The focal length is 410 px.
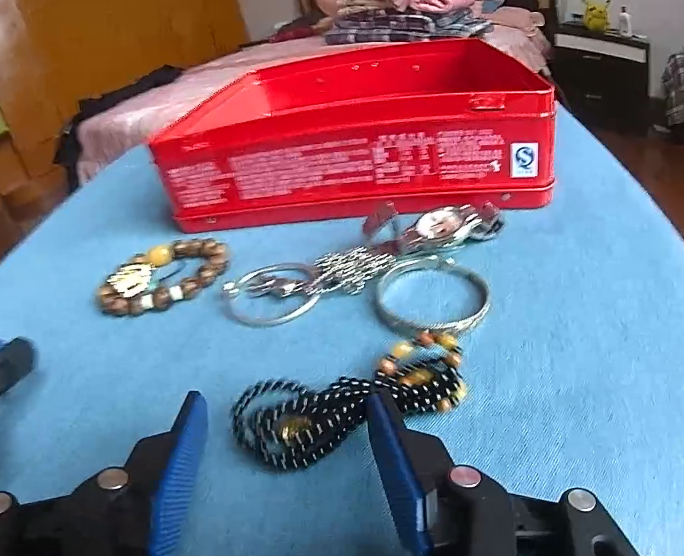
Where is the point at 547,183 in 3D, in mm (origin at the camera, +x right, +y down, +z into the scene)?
(118, -54, 208)

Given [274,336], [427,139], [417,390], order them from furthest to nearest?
[427,139], [274,336], [417,390]

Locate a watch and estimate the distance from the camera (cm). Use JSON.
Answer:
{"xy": [441, 225], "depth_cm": 19.9}

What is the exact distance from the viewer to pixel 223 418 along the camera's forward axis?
0.142 metres

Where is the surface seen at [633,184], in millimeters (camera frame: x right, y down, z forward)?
(202, -65, 224)

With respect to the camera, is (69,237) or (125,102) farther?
(125,102)

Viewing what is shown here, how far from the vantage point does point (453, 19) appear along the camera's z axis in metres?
1.174

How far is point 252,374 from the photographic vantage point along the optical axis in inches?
6.21

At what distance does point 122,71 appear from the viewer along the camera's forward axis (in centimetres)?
263.3

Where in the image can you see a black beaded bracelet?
[298,427]

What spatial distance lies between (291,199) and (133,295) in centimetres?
10.7

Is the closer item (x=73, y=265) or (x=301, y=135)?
(x=301, y=135)

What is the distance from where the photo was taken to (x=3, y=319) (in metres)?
0.227

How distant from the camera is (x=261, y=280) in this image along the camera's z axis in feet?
0.674

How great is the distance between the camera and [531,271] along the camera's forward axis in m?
0.177

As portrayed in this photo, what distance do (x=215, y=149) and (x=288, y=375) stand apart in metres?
0.141

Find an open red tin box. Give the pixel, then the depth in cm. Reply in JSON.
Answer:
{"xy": [355, 160], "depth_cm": 21.6}

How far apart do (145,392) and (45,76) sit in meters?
3.285

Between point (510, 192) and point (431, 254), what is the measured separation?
2.51 inches

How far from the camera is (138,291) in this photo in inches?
8.49
